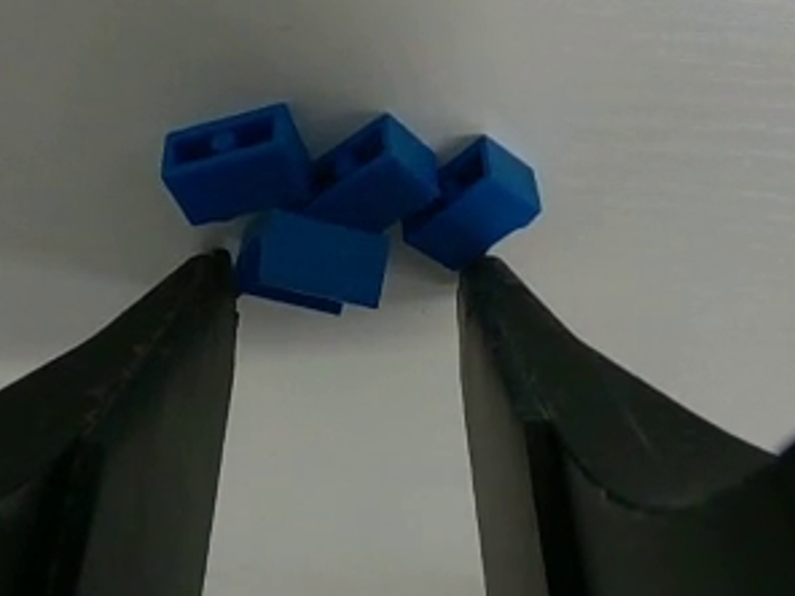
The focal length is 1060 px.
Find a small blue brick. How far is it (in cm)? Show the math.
Position in the image: (237, 165)
Opposite edges: (164, 184), (304, 149)
Span in pixels = sqrt((304 - 164)**2 + (184 - 149)**2) = 144 px
Actual span ~ 1.8 cm
Depth = focal length * actual span / span in pixels = 1060 * 1.8 / 144 = 13.2 cm
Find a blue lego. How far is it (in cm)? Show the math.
Position in the image: (374, 178)
Opposite edges: (320, 218), (423, 145)
Span in pixels = sqrt((423 - 320)**2 + (218 - 145)**2) = 126 px
Actual span ~ 1.6 cm
Depth = focal length * actual span / span in pixels = 1060 * 1.6 / 126 = 13.5 cm
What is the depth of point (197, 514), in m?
0.126
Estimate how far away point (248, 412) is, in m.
0.173
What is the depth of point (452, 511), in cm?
19.9
